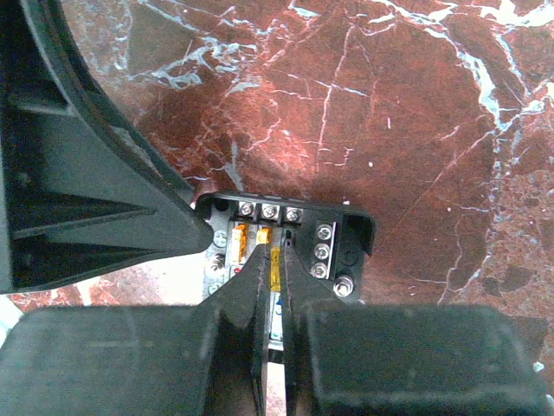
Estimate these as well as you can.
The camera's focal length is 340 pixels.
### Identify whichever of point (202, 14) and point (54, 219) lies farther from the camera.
point (202, 14)

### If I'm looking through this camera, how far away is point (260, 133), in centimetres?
19.0 centimetres

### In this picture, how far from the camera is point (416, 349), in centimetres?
3.0 centimetres

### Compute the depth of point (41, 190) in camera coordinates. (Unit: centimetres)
11.4 centimetres

